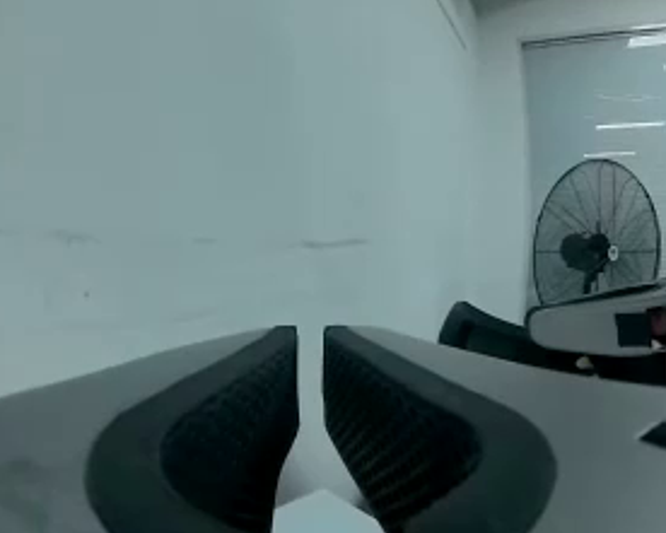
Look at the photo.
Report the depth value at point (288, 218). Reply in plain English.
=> It's 0.65 m away.
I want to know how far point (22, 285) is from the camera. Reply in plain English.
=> Looks like 0.31 m.
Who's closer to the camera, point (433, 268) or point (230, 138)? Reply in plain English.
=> The closer one is point (230, 138).
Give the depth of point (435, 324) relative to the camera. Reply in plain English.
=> About 1.57 m from the camera.
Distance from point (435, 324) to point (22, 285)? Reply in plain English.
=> Best guess: 1.47 m.
